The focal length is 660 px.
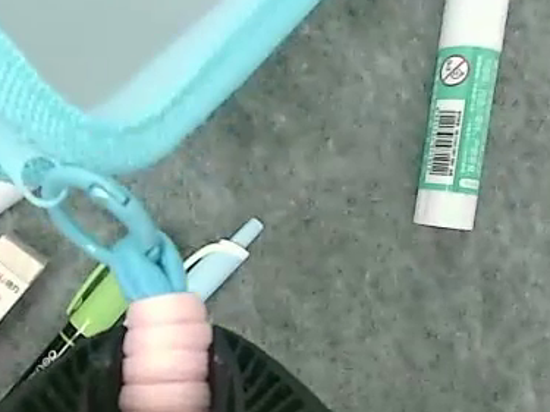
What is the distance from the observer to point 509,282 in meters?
0.254

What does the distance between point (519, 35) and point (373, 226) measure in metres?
0.087

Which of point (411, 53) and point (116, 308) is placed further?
point (411, 53)

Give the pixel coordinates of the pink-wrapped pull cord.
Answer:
[165,398]

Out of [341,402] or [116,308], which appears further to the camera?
[341,402]

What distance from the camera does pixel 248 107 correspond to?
0.224 m

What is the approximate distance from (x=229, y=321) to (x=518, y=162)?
0.397 ft

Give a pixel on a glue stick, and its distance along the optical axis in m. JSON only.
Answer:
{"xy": [462, 103], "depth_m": 0.227}

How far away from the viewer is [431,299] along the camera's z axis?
245mm

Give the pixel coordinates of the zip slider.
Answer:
(46,173)

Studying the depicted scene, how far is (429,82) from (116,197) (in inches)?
5.95

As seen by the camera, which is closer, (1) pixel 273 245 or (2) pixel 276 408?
(2) pixel 276 408

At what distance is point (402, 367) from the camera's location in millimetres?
243

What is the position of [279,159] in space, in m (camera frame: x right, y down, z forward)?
(0.001, -0.016, 0.228)

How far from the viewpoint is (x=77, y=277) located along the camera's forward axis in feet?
0.692

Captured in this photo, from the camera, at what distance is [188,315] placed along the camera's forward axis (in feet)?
0.407

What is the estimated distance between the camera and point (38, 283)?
208mm

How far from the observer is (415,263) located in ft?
0.798

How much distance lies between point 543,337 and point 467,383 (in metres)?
0.035

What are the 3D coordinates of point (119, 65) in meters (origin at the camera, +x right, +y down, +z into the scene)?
(-0.050, -0.045, 0.211)
